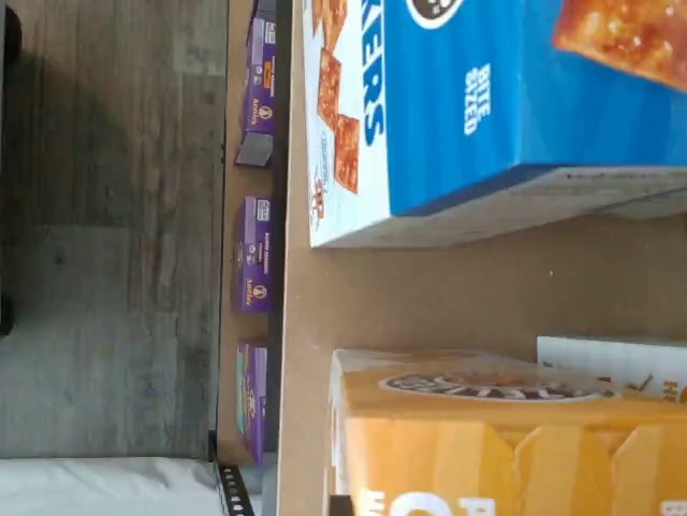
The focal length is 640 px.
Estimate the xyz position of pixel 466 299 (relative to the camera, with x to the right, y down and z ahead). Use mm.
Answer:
(60, 16, 342)

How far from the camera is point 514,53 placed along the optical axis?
0.400 feet

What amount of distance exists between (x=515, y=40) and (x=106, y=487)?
93.1 cm

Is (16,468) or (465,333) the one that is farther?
(16,468)

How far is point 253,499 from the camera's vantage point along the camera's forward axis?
3.084 feet

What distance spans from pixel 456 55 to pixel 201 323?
35.86 inches

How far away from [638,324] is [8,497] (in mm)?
867

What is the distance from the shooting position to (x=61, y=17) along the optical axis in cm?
98.8

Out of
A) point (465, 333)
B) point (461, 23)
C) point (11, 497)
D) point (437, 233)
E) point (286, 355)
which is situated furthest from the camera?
point (11, 497)

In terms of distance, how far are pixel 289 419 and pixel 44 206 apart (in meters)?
0.795

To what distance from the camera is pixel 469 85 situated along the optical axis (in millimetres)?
141

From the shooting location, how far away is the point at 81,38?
994 mm

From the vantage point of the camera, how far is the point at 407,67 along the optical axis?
7.03 inches

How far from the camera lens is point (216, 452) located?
952 mm

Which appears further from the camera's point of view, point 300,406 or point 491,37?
point 300,406

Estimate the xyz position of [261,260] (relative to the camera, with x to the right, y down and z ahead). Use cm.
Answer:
(-10.8, -1.1, 76.7)

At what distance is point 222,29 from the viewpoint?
104.6 centimetres

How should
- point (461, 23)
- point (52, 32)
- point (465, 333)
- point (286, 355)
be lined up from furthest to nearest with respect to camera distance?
point (52, 32) → point (465, 333) → point (286, 355) → point (461, 23)

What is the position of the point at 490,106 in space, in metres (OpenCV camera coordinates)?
(0.028, -0.033, 0.131)

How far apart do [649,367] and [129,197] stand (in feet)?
2.889

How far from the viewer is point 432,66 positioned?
16.2 cm

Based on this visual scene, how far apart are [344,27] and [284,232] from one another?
125 mm

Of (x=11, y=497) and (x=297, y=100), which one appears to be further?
(x=11, y=497)
